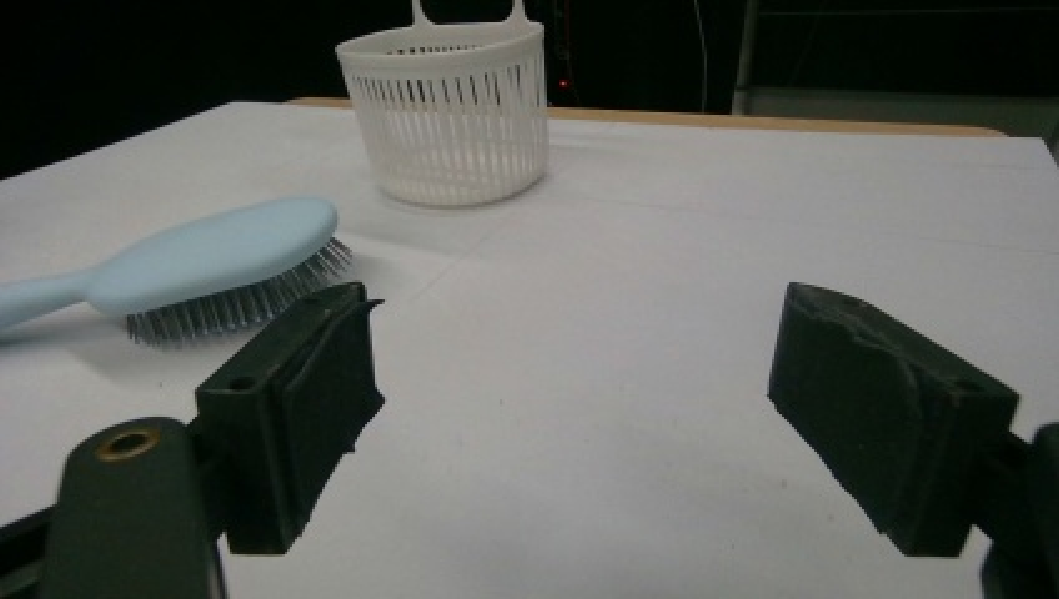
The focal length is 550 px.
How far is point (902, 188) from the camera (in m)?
0.309
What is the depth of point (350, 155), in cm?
46.0
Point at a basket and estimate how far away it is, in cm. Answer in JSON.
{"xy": [443, 81], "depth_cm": 29.5}
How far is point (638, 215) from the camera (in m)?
0.314
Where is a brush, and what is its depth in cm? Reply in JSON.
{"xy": [208, 278], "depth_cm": 22.9}
